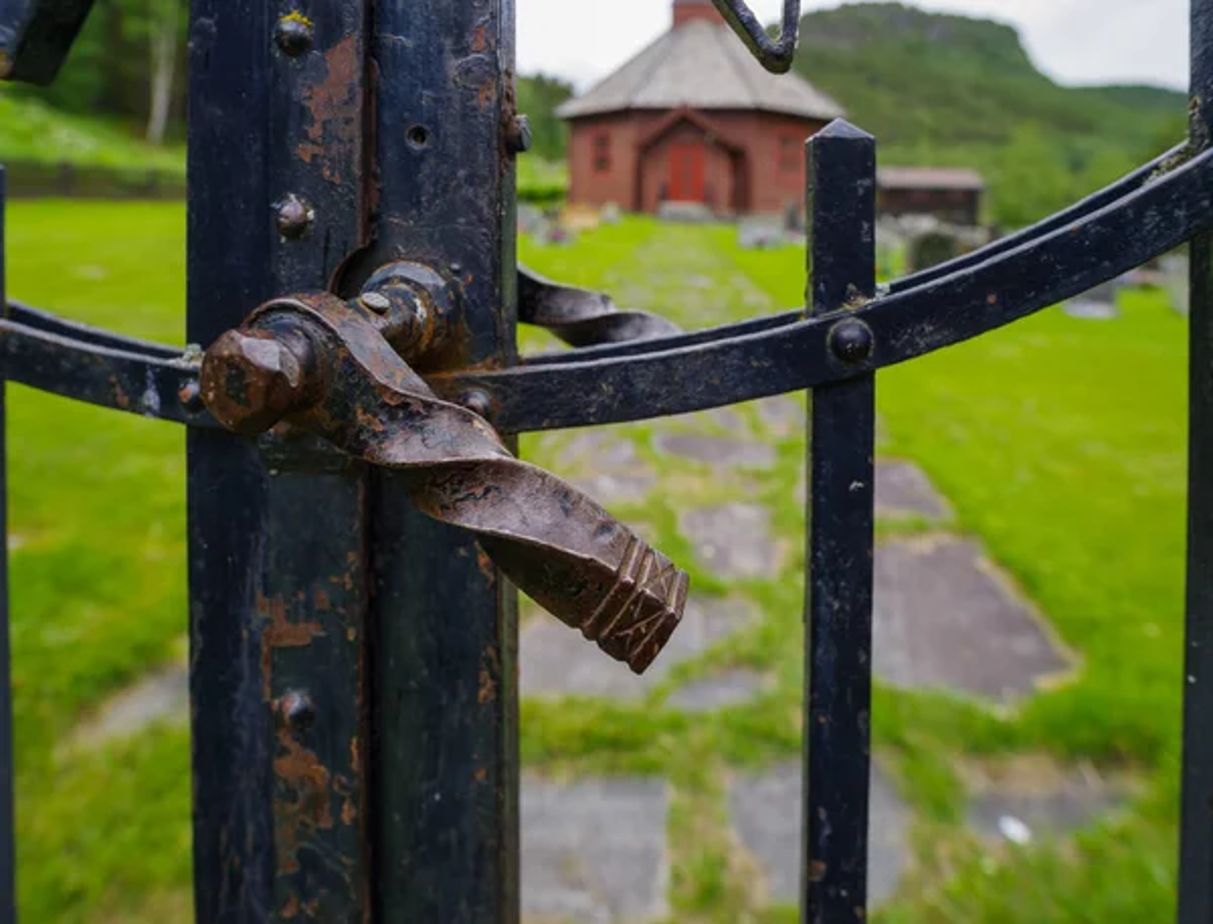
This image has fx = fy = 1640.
### To pick up the rusty metal latch at (441, 451), how wide is it across? Measure in m. Digits only.
0.027

### Tell me the width of the rusty bolt at (251, 381) in the real world. Measure in m. Digits only.
0.026

### Estimate depth: the rusty bolt at (251, 381). Measure in m. Digits only.
0.417

